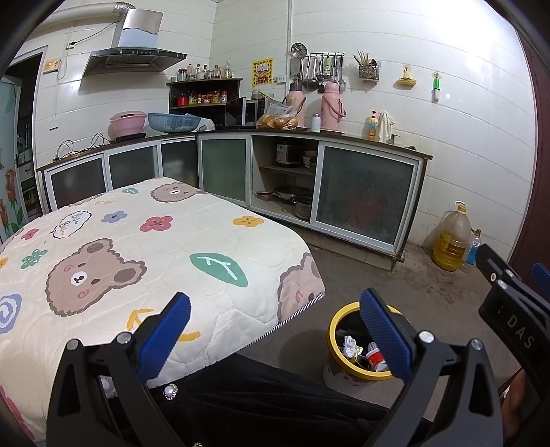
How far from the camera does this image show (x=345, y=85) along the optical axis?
4.364ft

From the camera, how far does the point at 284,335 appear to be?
0.785m

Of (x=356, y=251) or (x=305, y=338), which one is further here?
(x=356, y=251)

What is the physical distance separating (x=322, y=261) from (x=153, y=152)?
1.497 m

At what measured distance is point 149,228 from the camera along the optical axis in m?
0.405

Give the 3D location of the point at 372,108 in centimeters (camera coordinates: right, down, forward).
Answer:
(75.7, -97.5, 130.0)

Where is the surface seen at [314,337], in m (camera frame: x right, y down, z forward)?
(0.159, 0.420, 0.776)

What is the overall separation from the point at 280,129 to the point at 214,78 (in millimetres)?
1335

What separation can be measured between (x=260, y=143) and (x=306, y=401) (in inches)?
61.12

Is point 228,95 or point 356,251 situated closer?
point 356,251

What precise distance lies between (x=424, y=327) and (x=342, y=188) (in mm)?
904

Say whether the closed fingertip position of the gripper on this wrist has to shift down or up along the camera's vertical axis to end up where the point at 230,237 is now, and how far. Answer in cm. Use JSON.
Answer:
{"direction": "up", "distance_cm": 2.8}

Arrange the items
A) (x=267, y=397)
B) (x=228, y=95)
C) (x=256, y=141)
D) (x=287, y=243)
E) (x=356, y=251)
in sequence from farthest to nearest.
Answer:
1. (x=228, y=95)
2. (x=256, y=141)
3. (x=356, y=251)
4. (x=287, y=243)
5. (x=267, y=397)

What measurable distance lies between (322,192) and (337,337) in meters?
0.890

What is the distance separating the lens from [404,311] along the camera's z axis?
87.6 centimetres

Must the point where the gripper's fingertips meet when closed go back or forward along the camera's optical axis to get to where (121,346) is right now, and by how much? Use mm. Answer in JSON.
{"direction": "back", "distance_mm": 75}

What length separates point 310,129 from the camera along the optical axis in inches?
50.10

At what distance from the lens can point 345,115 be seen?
1.330m

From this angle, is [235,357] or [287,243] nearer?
[235,357]

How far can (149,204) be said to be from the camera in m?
0.538

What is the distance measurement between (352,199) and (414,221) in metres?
0.726

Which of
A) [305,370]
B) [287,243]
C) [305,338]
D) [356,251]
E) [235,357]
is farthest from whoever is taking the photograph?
[356,251]

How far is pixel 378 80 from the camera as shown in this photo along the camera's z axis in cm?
116.4

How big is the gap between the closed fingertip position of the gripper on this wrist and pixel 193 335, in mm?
154

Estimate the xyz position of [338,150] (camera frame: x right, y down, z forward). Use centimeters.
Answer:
(36.2, -47.8, 110.7)

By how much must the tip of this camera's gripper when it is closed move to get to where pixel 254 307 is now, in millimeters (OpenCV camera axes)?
(-29, 69, 155)

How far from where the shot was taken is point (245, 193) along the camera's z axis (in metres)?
1.585
